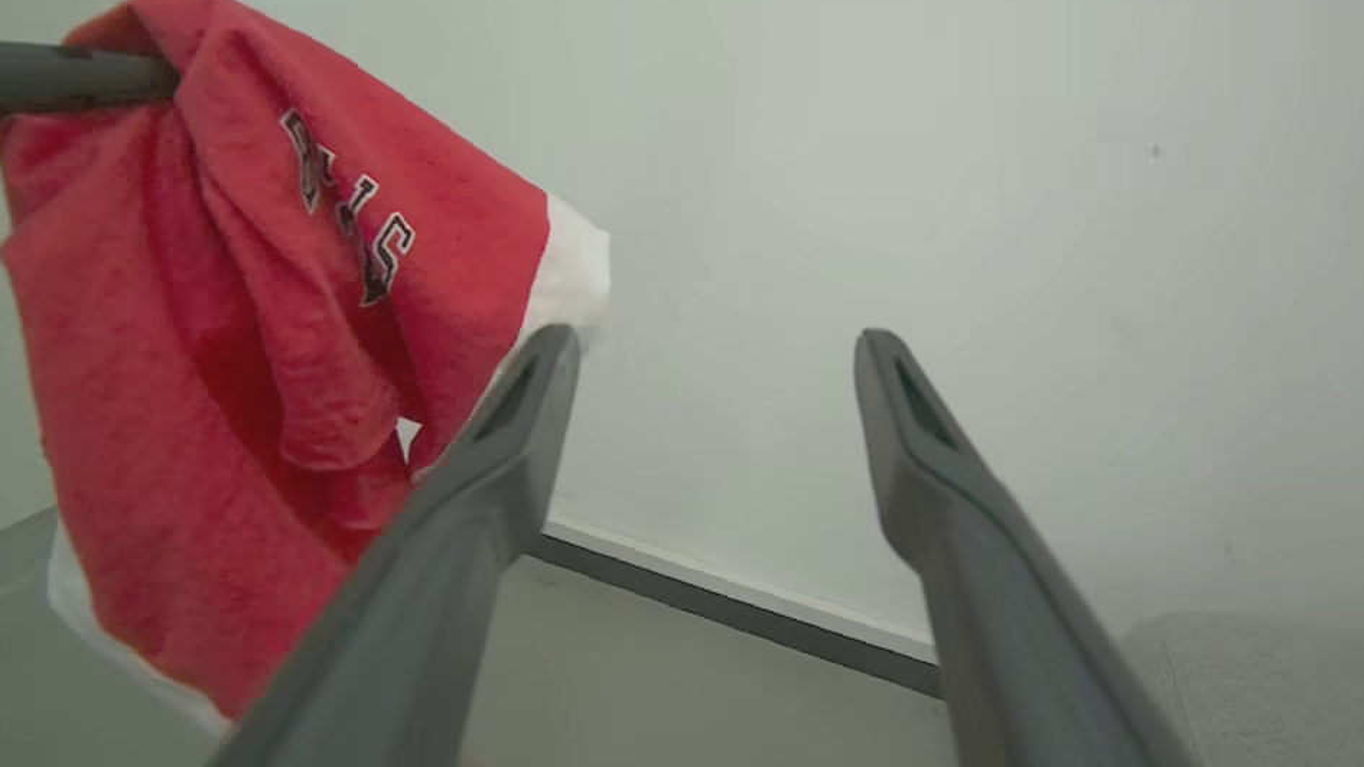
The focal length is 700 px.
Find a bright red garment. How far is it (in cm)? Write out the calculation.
Position in the image: (287, 263)
Opposite edges: (56, 484), (403, 99)
Size in pixels = √((403 - 56)² + (484 - 99)²) = 518 px
Actual size ≈ 13.1 cm
Distance = focal length × actual size / size in pixels = 700 × 13.1 / 518 = 17.7 cm
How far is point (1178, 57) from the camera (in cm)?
54.2
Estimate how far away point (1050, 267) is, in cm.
61.4
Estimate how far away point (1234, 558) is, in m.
0.62
